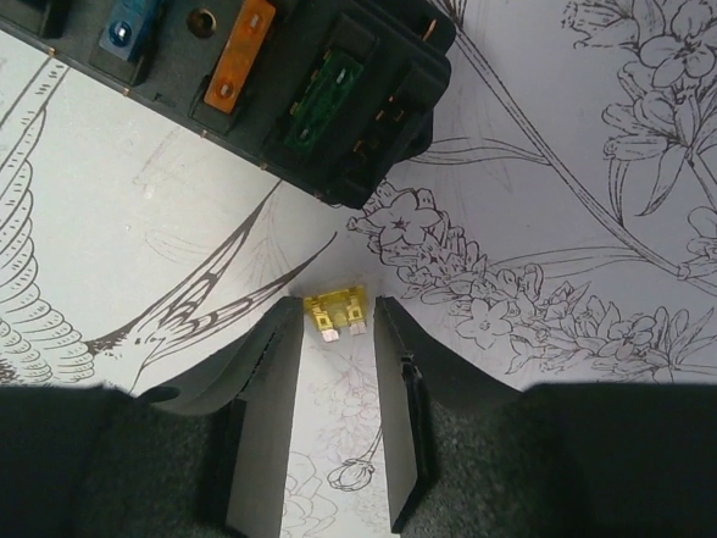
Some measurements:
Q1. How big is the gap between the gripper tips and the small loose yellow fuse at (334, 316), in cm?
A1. Around 0.5 centimetres, I'd say.

